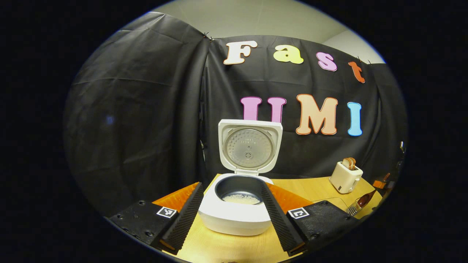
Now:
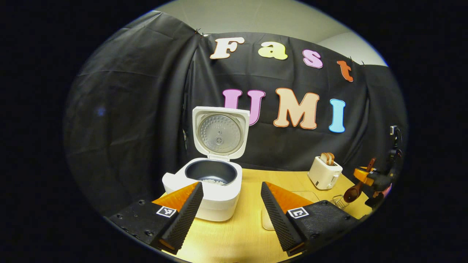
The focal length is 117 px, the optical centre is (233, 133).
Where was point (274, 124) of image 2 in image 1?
[297, 132]
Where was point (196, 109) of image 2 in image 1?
[222, 123]
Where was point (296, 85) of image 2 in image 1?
[315, 90]
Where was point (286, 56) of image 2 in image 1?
[302, 60]
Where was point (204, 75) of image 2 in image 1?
[219, 83]
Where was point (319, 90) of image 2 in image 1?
[336, 94]
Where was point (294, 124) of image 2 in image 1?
[316, 131]
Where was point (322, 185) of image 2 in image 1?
[344, 189]
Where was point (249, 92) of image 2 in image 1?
[269, 100]
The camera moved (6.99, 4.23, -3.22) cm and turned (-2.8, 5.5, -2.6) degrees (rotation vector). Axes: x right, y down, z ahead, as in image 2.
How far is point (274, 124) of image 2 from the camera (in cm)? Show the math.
Match in image 1: (297, 132)
Lens distortion: too large to triangulate
Depth by eye: about 74.4 cm
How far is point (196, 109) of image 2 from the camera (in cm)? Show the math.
Match in image 1: (222, 123)
Lens distortion: too large to triangulate
Depth by eye: about 42.3 cm
